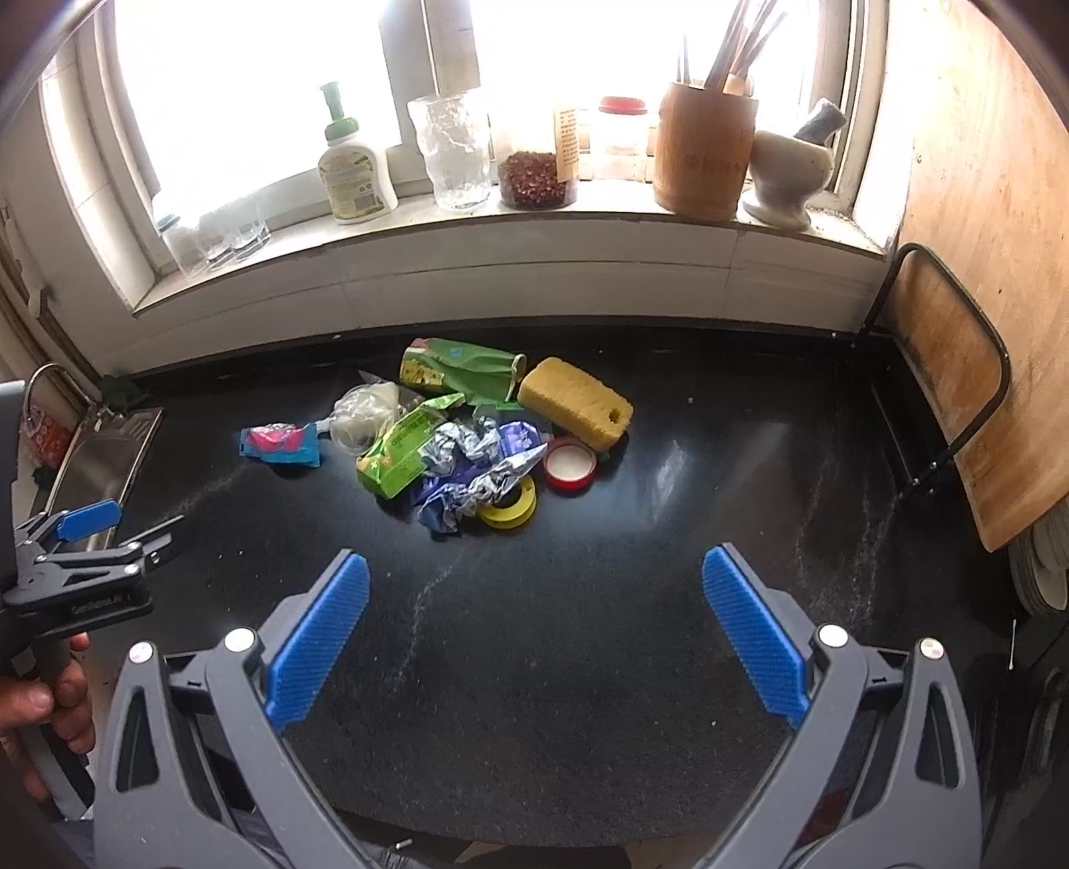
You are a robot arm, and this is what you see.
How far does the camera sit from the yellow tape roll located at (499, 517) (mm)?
about 351 millimeters
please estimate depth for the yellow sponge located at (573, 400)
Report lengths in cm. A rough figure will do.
about 37 centimeters
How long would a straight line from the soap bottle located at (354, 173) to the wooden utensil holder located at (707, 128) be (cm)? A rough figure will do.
about 35 centimeters
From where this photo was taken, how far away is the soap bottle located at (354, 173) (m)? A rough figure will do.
about 0.34 meters
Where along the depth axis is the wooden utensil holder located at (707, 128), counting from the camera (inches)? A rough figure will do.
about 10 inches
